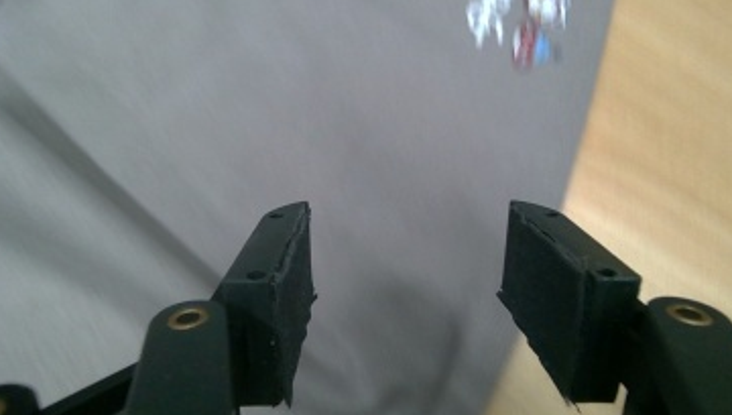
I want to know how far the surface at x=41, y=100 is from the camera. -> 0.19 m
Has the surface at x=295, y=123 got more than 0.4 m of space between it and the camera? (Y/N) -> N
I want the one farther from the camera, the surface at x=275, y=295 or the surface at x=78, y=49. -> The surface at x=78, y=49
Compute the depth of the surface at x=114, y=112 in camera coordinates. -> 0.19 m
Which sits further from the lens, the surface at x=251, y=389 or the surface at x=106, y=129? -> The surface at x=106, y=129
